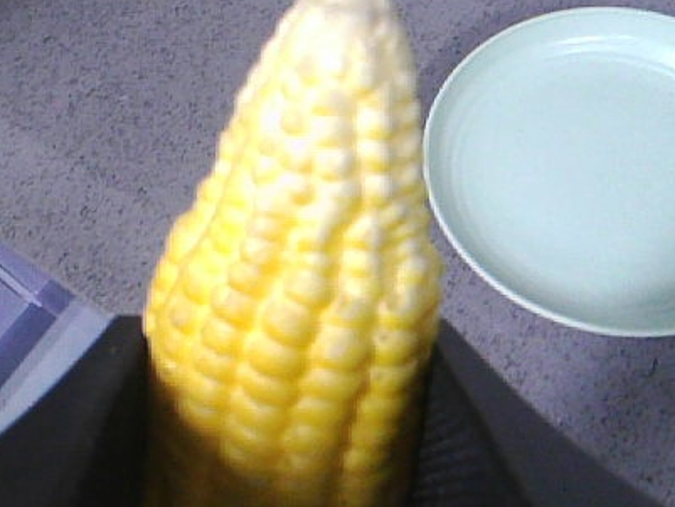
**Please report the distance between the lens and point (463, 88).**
Somewhere near 48 cm.

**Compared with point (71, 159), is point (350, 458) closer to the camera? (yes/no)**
yes

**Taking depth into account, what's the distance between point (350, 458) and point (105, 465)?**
3 cm

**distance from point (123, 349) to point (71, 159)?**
Somewhere around 44 cm.

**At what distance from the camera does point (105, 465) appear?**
It's about 9 cm away.

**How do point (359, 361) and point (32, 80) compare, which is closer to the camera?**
Point (359, 361), it seems.

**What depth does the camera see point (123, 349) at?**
Around 10 cm.

